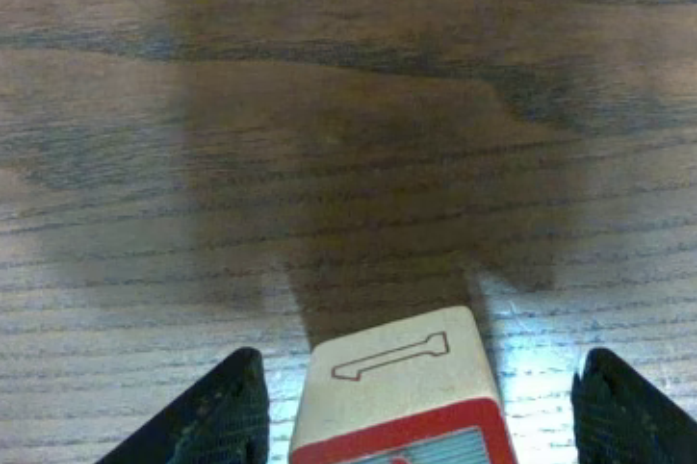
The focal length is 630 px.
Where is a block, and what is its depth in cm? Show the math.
Position in the image: (401, 438)
Endpoints: (290, 461), (499, 406)
Size in pixels = sqrt((499 - 290)^2 + (461 - 406)^2) = 216 px
Physical size: about 2.7 cm
Depth = focal length * physical size / size in pixels = 630 * 2.7 / 216 = 7.9 cm
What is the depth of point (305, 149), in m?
0.103
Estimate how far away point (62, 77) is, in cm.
9.8
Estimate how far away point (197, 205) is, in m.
0.104
